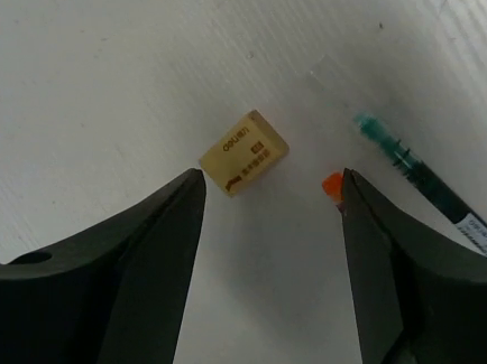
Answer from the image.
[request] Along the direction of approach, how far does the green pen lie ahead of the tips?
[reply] about 0.4 inches
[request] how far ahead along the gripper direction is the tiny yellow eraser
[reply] about 1.1 inches
